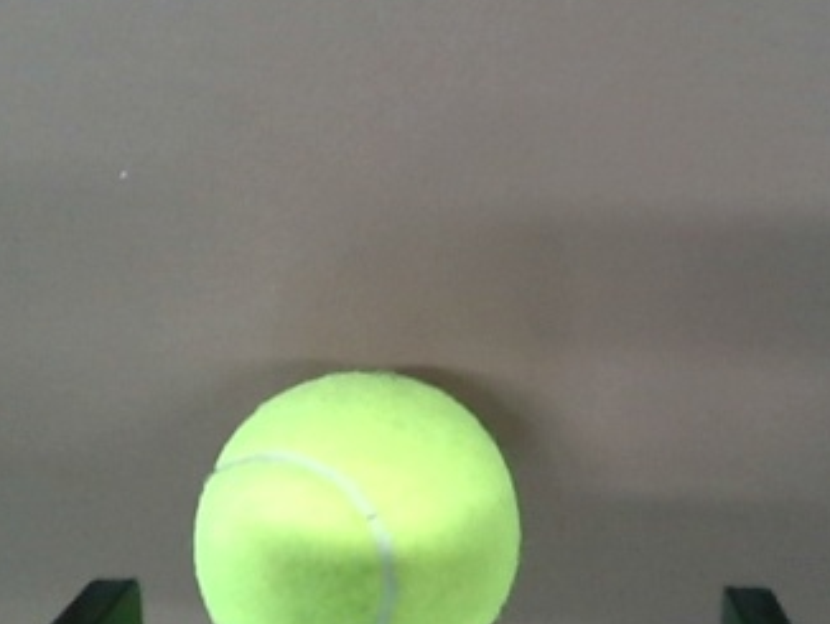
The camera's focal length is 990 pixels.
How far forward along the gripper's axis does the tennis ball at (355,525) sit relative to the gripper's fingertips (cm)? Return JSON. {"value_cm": 1.0}
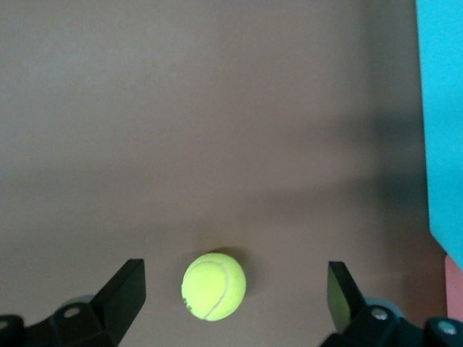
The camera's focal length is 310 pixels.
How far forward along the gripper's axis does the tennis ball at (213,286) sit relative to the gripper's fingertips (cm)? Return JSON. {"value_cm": 12.4}
